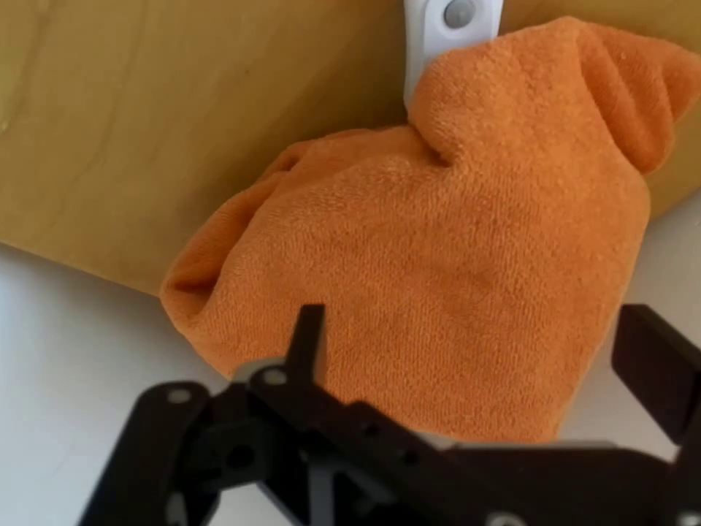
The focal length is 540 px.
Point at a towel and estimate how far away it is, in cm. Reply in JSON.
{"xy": [450, 223], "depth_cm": 22.5}
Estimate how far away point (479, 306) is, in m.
0.239
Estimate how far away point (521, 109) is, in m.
0.229
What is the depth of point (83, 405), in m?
0.454
